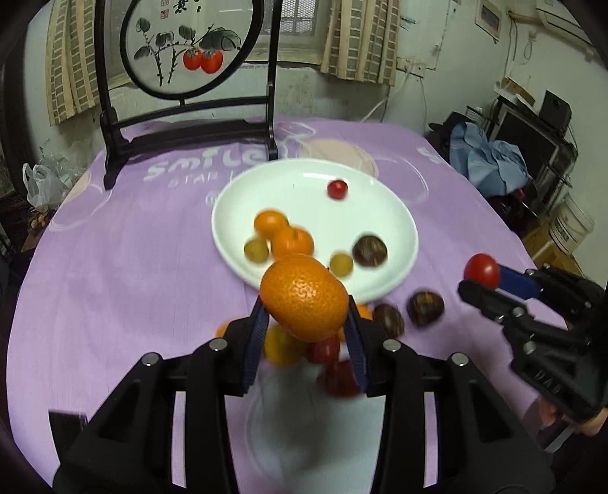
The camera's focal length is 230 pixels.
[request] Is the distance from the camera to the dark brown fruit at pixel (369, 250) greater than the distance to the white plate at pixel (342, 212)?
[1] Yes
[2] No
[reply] 2
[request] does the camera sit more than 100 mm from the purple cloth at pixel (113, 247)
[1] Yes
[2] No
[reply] 1
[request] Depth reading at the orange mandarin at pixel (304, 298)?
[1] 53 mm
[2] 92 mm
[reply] 2
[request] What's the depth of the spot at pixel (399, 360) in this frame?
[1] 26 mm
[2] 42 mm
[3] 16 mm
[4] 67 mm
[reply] 4
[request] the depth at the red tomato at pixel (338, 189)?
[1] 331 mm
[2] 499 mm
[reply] 1
